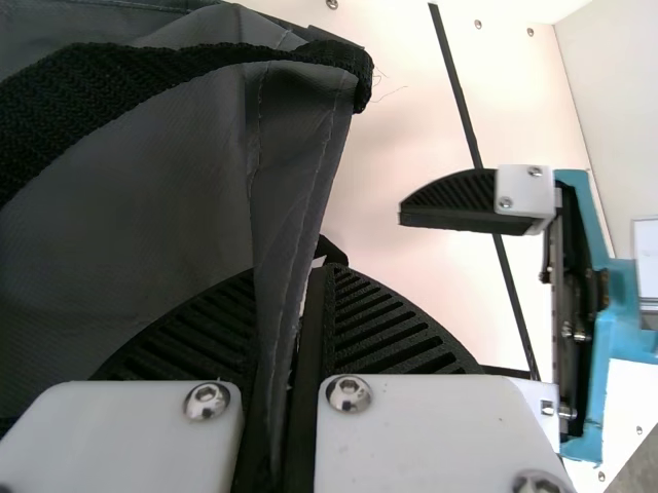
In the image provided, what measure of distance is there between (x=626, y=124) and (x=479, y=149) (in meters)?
0.290

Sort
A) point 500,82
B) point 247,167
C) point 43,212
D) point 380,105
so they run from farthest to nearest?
point 500,82 → point 380,105 → point 247,167 → point 43,212

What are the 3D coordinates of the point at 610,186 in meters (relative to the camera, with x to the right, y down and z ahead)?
(0.463, -0.089, 0.654)

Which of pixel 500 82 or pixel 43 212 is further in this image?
pixel 500 82

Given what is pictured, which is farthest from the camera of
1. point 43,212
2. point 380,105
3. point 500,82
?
point 500,82

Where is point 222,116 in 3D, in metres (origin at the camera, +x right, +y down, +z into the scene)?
(-0.076, -0.088, 0.286)

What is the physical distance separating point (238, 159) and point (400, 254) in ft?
0.673

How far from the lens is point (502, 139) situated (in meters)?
0.546

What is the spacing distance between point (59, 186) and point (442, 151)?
38.8cm

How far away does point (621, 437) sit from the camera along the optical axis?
594 mm

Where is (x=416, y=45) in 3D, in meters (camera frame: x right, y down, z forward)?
(0.106, -0.236, 0.483)

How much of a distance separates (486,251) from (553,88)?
0.340m

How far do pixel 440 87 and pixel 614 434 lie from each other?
0.558m

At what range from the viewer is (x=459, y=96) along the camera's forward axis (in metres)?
0.512

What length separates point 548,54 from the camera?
64.6 cm

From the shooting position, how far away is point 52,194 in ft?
0.792

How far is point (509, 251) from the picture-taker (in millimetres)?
518

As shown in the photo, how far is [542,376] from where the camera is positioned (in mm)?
515

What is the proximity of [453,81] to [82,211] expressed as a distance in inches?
17.61

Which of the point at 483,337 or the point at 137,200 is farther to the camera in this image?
the point at 483,337

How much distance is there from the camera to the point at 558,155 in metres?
0.618

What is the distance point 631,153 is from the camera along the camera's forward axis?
0.617 m
